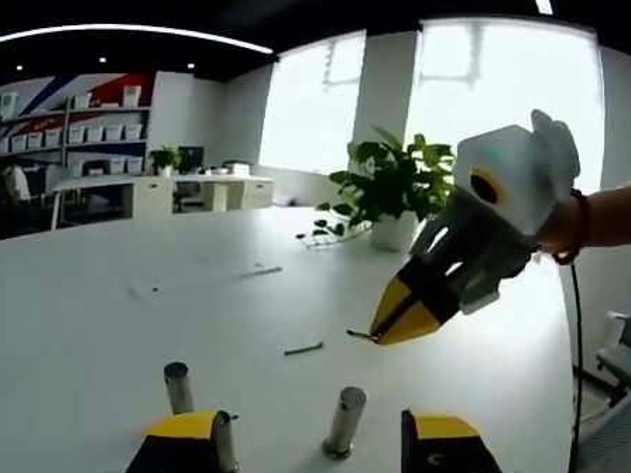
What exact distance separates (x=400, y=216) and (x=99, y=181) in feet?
10.813

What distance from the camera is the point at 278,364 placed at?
0.306 m

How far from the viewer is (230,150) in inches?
199.65

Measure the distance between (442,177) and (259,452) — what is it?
814 mm

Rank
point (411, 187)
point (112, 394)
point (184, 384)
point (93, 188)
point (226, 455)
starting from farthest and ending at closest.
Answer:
point (93, 188), point (411, 187), point (112, 394), point (184, 384), point (226, 455)

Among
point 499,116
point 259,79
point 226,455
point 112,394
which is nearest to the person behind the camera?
point 226,455

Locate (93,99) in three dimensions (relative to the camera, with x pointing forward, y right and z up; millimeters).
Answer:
(3720, -3742, 2577)

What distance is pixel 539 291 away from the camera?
2.495ft

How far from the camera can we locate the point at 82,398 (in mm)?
185

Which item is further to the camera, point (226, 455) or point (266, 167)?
point (266, 167)

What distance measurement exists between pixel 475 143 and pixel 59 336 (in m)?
0.463

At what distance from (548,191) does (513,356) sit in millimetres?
366

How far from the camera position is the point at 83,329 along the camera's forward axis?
0.285 m

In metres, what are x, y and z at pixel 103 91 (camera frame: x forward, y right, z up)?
(3.809, -3.611, 2.745)

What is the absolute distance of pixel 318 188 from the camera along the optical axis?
3.588 metres

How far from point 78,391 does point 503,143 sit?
1.306ft

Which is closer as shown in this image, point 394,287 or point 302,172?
point 394,287

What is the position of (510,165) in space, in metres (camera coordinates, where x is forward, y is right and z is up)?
(0.141, 0.110, 0.044)

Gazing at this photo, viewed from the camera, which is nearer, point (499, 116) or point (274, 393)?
point (274, 393)

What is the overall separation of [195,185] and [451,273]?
4.463m

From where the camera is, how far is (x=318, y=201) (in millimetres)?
3596

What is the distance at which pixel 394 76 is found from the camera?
8.671 feet

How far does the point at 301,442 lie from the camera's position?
0.669 feet
